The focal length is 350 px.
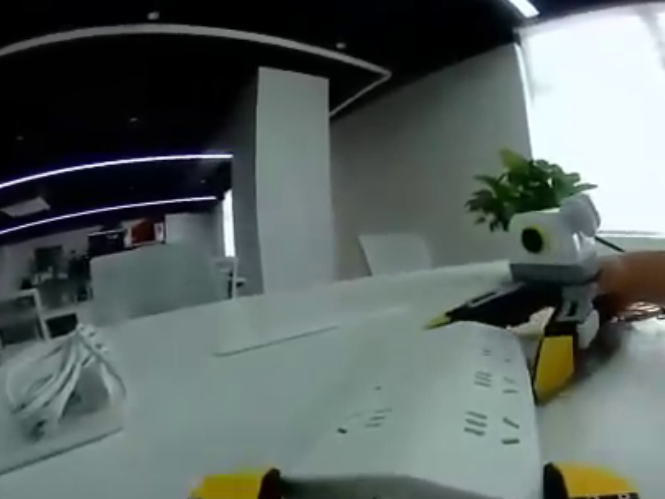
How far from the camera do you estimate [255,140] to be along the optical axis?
106.03 inches

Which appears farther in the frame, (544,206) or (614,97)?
(614,97)

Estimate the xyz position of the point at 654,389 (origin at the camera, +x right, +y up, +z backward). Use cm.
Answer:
(19.5, -8.0, -13.2)

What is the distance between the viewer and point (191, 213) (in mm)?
4597

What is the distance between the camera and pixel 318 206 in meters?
2.960

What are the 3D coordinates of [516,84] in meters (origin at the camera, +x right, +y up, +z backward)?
(1.238, 1.260, -2.080)

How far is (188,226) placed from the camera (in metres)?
4.544

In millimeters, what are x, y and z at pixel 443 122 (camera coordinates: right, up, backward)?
(843, 1052, -2594)

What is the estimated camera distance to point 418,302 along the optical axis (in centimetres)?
50.7

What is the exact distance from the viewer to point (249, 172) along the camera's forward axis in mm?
2790

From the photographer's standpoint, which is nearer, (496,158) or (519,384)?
(519,384)

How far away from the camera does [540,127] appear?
6.564ft

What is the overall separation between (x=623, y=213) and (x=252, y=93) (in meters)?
2.946

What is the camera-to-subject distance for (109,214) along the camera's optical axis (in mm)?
4072

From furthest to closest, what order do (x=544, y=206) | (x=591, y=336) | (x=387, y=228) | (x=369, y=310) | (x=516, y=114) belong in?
(x=387, y=228) → (x=516, y=114) → (x=544, y=206) → (x=369, y=310) → (x=591, y=336)

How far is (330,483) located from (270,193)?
9.056ft

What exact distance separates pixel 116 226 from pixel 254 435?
193.85 inches

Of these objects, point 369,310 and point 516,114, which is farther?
point 516,114

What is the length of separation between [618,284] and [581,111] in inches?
87.21

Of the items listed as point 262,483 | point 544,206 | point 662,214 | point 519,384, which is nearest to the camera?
point 262,483

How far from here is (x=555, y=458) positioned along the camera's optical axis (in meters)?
0.103

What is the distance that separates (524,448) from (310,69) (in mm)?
3329

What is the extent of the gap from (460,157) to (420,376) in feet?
8.638
